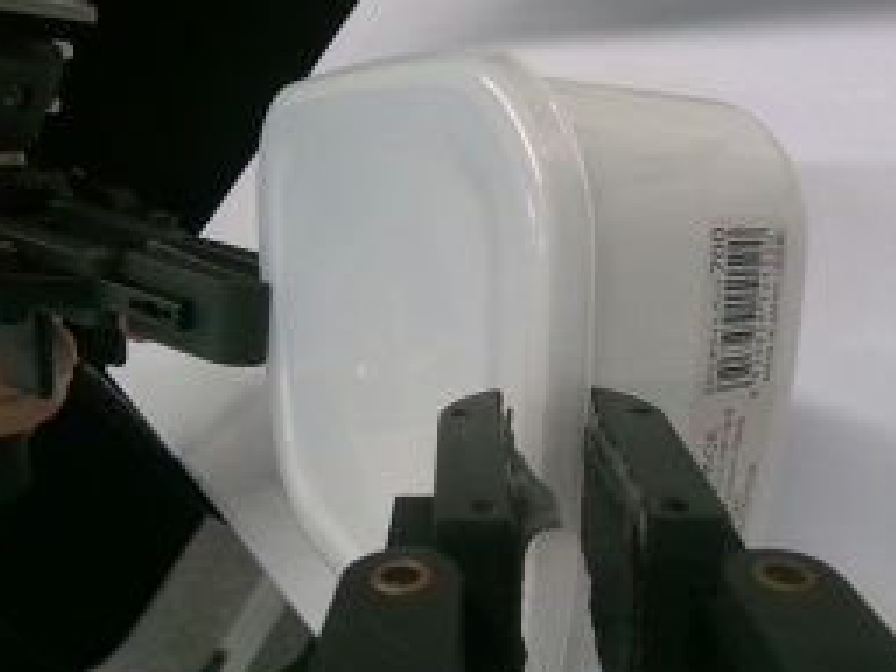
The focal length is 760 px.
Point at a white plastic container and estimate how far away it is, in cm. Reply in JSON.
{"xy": [512, 211], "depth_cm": 11.0}
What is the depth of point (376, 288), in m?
0.177
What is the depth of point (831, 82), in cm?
23.3
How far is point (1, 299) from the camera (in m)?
0.194
